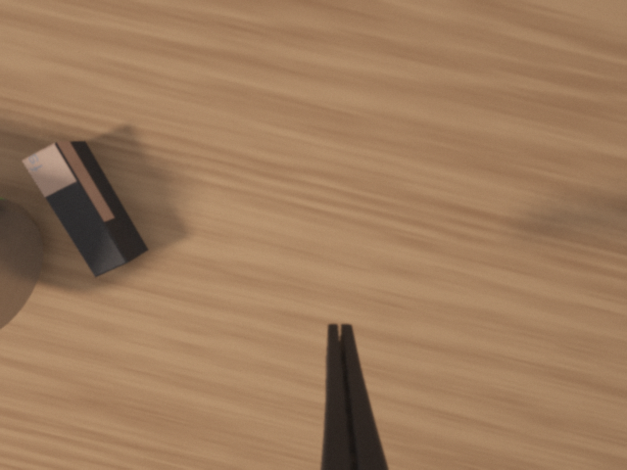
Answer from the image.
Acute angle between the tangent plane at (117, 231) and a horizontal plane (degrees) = 89 deg
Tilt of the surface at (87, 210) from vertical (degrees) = 89 deg
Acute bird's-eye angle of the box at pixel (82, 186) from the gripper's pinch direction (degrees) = 64 deg
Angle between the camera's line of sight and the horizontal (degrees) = 74 deg
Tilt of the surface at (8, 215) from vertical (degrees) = 1 deg
